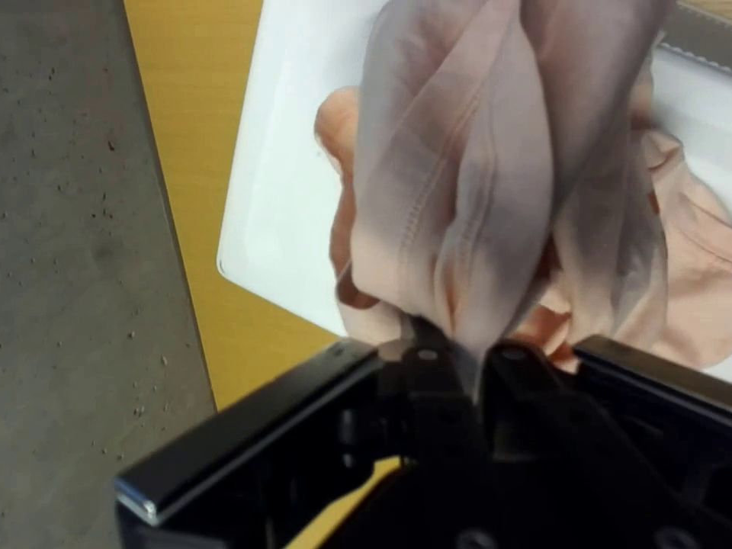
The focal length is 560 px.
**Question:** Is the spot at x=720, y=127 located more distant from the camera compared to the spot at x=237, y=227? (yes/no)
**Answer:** no

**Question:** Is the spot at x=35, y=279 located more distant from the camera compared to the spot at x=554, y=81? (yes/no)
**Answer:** yes

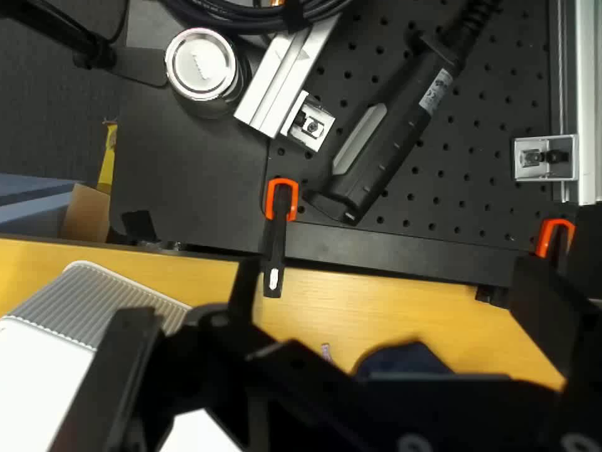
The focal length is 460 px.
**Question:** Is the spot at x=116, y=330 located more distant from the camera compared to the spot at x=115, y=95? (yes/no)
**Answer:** no

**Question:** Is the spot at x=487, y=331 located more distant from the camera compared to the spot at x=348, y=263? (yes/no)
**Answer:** yes

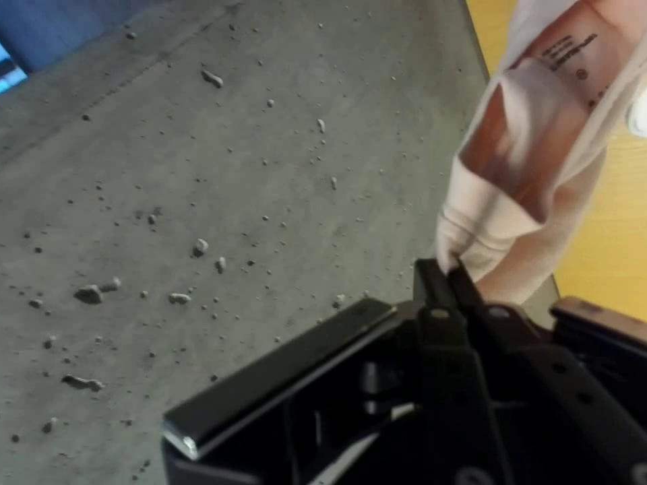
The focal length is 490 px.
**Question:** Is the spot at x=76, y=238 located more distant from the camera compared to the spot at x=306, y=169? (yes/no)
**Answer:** no

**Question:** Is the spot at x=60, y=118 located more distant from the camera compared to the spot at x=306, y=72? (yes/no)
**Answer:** no

